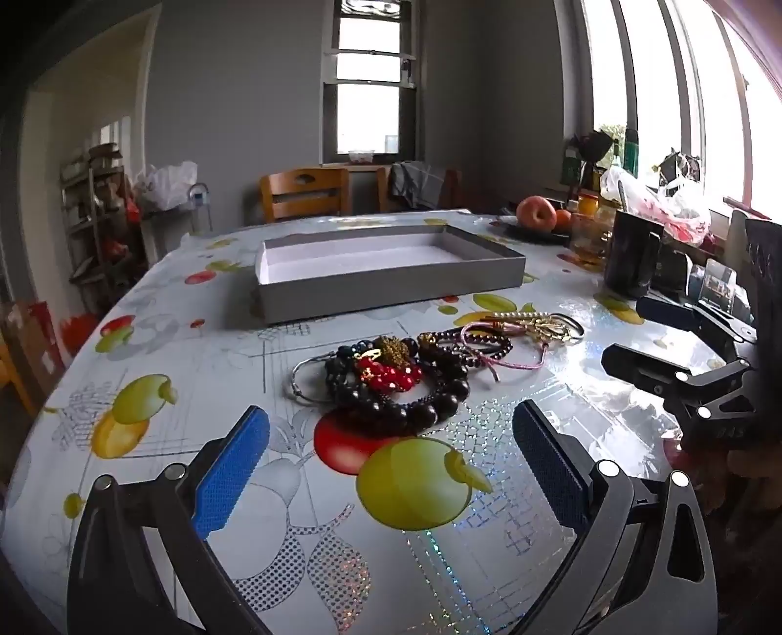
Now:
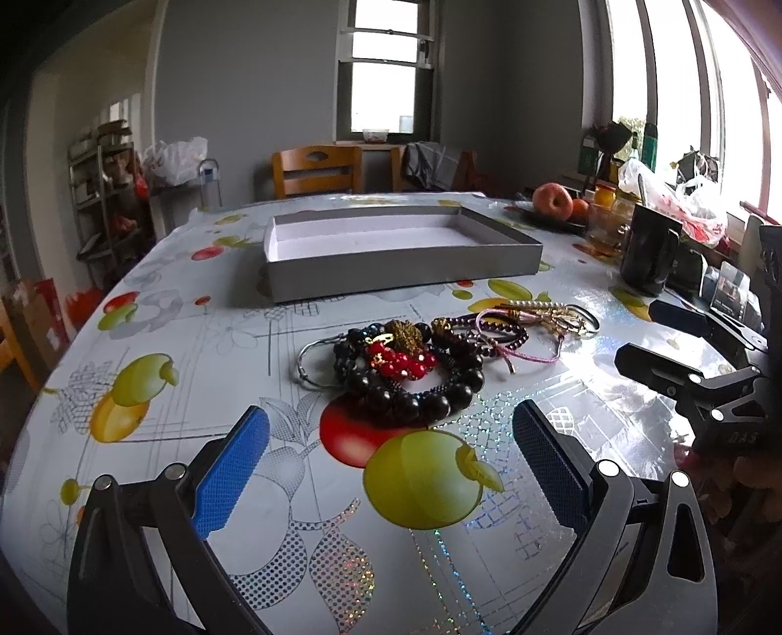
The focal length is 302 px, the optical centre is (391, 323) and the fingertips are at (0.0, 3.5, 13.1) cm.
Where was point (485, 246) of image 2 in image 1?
[470, 262]
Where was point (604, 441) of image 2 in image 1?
[591, 441]
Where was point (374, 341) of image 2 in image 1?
[363, 357]
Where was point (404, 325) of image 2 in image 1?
[391, 341]
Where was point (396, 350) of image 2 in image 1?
[384, 365]
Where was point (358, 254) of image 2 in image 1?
[346, 275]
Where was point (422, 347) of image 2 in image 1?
[409, 361]
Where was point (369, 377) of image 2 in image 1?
[359, 390]
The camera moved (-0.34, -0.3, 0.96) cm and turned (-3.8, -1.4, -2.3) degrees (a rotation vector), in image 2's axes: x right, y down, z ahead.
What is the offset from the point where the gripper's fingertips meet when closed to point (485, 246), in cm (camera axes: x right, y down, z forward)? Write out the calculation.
Match in image 1: (470, 262)
Lens distortion: small
With the camera's turn undone = (470, 262) rotated by (3.8, 1.4, 2.3) degrees = (482, 244)
Disparity in x = 482 - 485 = -3 px, too small to triangulate
Depth ~ 28.0 cm
Right of the camera ~ 9.2 cm
Down from the camera ~ -7.5 cm
From the fingertips = (right, down, depth) - fingertips = (9.2, -7.5, 28.0) - (0.0, 3.5, 13.1) = (9.2, -11.0, 14.9) cm
Would the fingertips close on that exact spot? no
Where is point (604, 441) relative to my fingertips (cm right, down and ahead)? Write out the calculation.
Match in image 1: (591, 441)
Lens distortion: too large to triangulate
Depth ~ 13.0 cm
Right of the camera ~ 12.1 cm
Down from the camera ~ 6.7 cm
From the fingertips = (right, down, depth) - fingertips = (12.1, 6.7, 13.0) - (0.0, 3.5, 13.1) = (12.1, 3.2, -0.1) cm
Would the fingertips close on that exact spot? no
